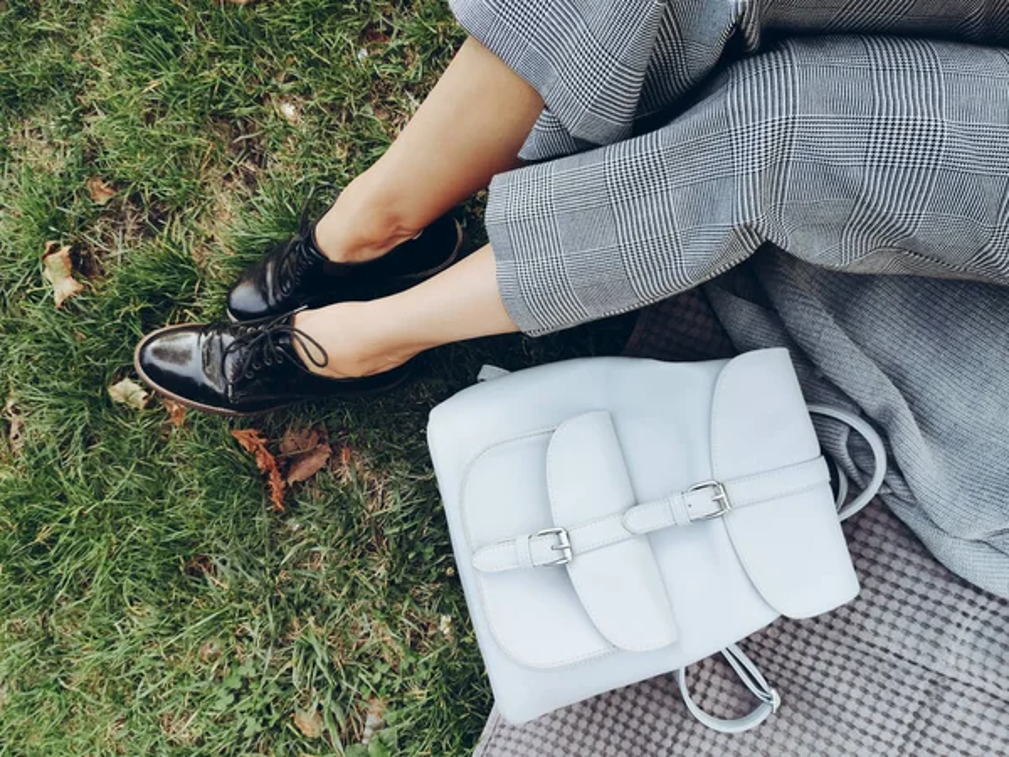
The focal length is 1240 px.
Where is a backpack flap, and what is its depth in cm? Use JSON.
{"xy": [792, 518], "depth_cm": 94.9}
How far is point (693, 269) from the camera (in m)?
0.895
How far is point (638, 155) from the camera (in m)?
0.880
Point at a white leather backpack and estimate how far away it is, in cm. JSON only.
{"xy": [638, 522], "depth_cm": 94.6}
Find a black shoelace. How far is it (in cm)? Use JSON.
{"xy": [269, 349], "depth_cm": 115.8}
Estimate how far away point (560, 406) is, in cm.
101.3
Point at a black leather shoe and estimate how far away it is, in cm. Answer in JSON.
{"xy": [244, 365], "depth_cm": 117.5}
